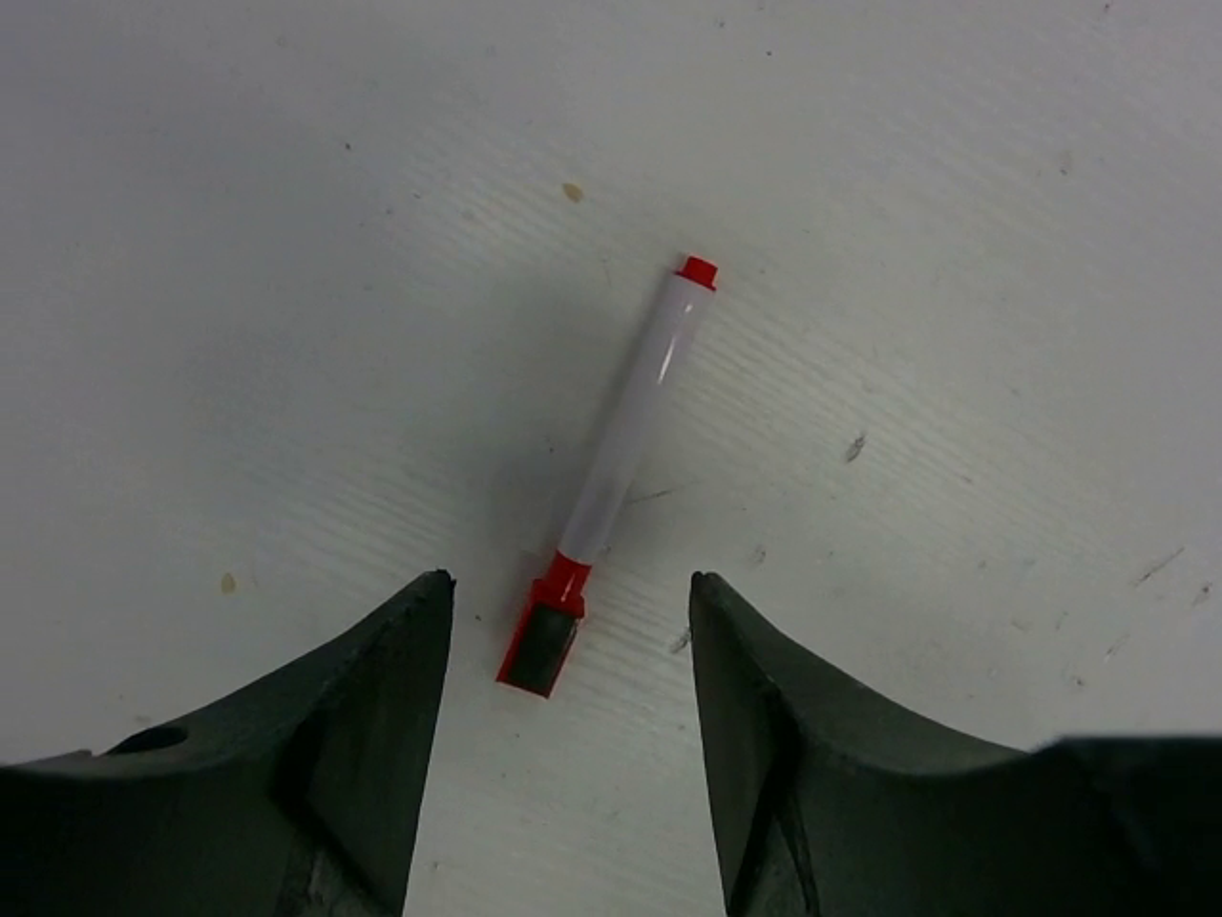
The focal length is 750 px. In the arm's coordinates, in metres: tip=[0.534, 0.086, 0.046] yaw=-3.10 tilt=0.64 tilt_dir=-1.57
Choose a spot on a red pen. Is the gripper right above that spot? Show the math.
Red pen: pixel (627, 421)
Spot straight below the gripper: (582, 542)
Gap right in the picture ≈ 0.010 m
Gap up in the picture ≈ 0.029 m
Picture right, in the arm's axes = (cos(yaw), sin(yaw)) = (cos(-3.10), sin(-3.10)) = (-0.999, -0.042)
Picture up, in the arm's axes = (-sin(yaw), cos(yaw)) = (0.042, -0.999)
Move = gap right × picture right + gap up × picture up = 0.010 × (-0.999, -0.042) + 0.029 × (0.042, -0.999) = (-0.009, -0.029) m
Target = tip + move = (0.534, 0.086) + (-0.009, -0.029) = (0.525, 0.057) m
Length of the move = √((-0.009)² + (-0.029)²) = 0.030 m
Lined up (within 0.02 m)? 0.030 ≥ 0.02, so no
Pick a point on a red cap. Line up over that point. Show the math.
Red cap: pixel (543, 646)
Spot straight below the gripper: (582, 542)
Gap right in the picture ≈ -0.009 m
Gap up in the picture ≈ -0.026 m
Picture right, in the arm's axes = (cos(yaw), sin(yaw)) = (cos(-3.10), sin(-3.10)) = (-0.999, -0.042)
Picture up, in the arm's axes = (-sin(yaw), cos(yaw)) = (0.042, -0.999)
Move = gap right × picture right + gap up × picture up = -0.009 × (-0.999, -0.042) + (-0.026) × (0.042, -0.999) = (0.008, 0.026) m
Target = tip + move = (0.534, 0.086) + (0.008, 0.026) = (0.542, 0.112) m
Length of the move = √(0.008² + 0.026²) = 0.027 m
Lined up to begin with (within 0.02 m)? 0.027 ≥ 0.02, so no
